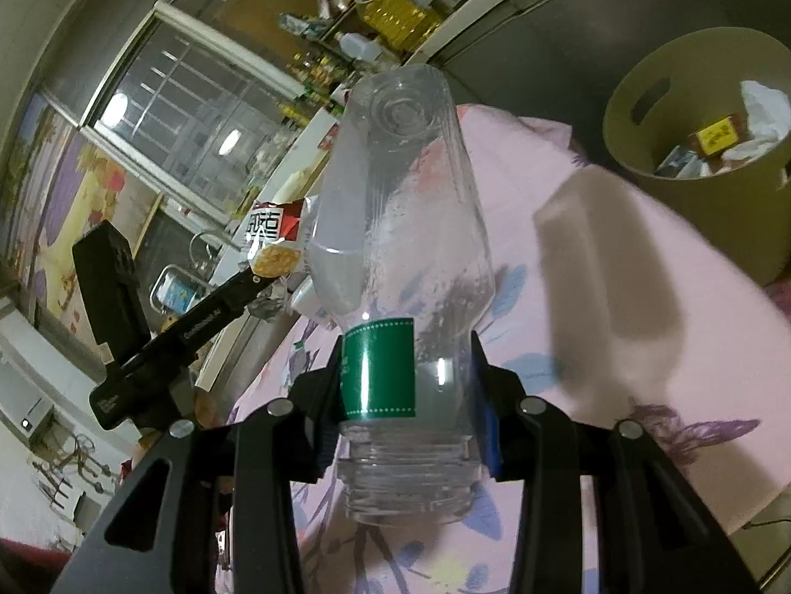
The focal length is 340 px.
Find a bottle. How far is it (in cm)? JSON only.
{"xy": [397, 249], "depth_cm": 10.4}
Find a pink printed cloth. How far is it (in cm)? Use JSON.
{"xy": [618, 316], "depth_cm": 14.9}
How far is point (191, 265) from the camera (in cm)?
126.0
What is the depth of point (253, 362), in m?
0.920
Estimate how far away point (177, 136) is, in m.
1.295
